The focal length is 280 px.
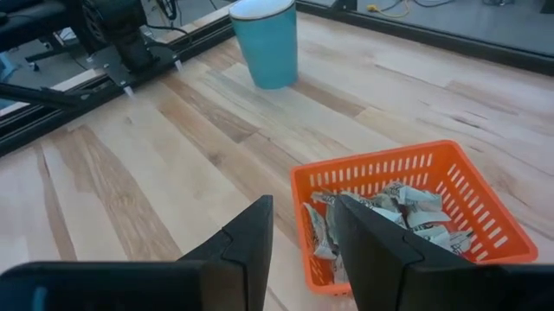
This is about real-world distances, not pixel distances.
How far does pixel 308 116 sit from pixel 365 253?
13.02 inches

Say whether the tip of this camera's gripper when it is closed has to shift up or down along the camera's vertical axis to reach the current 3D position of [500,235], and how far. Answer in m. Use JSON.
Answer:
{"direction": "down", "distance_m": 0.039}

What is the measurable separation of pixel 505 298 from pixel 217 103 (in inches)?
17.73

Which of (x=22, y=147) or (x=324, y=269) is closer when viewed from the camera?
(x=324, y=269)

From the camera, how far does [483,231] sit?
0.725 ft

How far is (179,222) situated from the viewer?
0.31 metres

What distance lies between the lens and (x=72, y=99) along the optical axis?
49.1 cm

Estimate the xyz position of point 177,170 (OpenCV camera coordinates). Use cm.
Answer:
(-13.0, 1.6, 36.7)

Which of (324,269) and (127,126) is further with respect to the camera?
(127,126)

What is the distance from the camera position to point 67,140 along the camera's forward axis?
455 mm

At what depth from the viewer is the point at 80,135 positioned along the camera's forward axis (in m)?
0.46

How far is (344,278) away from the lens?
0.22 m

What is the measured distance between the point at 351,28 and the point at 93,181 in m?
0.52

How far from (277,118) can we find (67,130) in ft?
1.19

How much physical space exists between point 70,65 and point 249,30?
10.188 feet

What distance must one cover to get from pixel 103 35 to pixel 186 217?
14.72 inches

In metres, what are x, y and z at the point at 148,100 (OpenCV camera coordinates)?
(-0.229, -0.102, 0.496)

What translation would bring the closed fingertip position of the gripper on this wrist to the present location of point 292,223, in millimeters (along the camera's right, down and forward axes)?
(4, 48, 179)

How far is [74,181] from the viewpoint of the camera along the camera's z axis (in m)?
0.39

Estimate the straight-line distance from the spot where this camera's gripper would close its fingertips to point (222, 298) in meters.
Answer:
0.07

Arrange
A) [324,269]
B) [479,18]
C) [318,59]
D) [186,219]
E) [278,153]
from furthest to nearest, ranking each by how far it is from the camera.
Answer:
[479,18] > [318,59] > [278,153] > [186,219] > [324,269]

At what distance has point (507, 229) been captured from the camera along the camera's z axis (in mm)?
200

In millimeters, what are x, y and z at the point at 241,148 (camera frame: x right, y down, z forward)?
(-48, -13, 375)

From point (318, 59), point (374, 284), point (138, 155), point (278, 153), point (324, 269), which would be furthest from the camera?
point (318, 59)

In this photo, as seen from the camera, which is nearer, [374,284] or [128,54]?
[374,284]

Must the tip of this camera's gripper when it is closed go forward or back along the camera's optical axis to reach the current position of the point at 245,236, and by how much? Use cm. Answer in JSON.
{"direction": "back", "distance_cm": 3.8}

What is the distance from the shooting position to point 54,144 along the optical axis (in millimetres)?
453
